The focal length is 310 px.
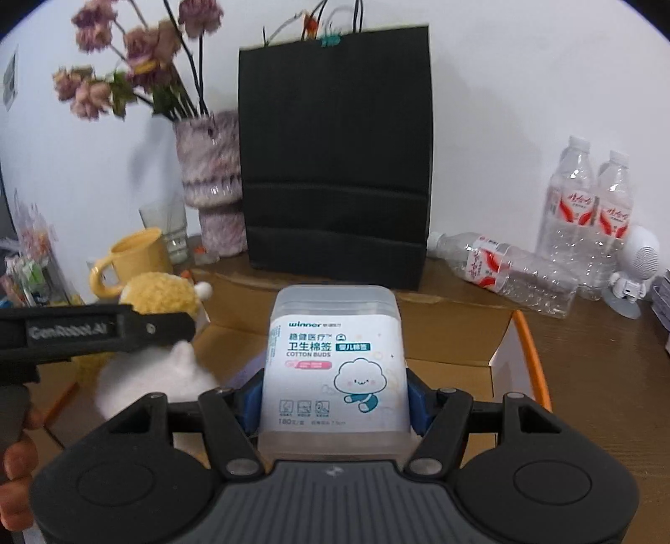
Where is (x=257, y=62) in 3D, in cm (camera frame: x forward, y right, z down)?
(30.7, -10.2, -31.1)

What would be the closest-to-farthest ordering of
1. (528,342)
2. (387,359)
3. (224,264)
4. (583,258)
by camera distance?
(387,359)
(528,342)
(583,258)
(224,264)

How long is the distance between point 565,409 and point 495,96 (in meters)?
0.398

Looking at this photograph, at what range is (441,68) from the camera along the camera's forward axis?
0.324 meters

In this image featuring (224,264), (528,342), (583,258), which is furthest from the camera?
(224,264)

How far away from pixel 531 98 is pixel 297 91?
0.319m

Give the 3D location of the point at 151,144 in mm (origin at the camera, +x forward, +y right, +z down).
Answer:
(567, -432, -370)

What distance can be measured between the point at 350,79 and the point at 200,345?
0.348 meters

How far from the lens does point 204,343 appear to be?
0.323 metres

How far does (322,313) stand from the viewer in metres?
0.126

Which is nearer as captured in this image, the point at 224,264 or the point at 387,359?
the point at 387,359

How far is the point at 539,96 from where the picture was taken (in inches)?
11.37

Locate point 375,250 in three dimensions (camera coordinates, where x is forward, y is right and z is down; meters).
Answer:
(0.390, 0.051, -0.066)

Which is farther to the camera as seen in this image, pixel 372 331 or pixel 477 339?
pixel 477 339

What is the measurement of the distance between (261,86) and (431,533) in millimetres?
439

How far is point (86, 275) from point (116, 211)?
57.4 cm

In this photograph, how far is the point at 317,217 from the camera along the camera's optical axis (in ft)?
1.302

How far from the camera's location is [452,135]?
1.239 feet

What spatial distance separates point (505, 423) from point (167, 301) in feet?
0.616

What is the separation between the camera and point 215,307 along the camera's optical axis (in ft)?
1.097

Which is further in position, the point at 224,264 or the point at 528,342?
the point at 224,264

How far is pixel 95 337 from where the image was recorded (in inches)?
3.66

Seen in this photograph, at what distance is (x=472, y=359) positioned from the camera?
27.5 centimetres
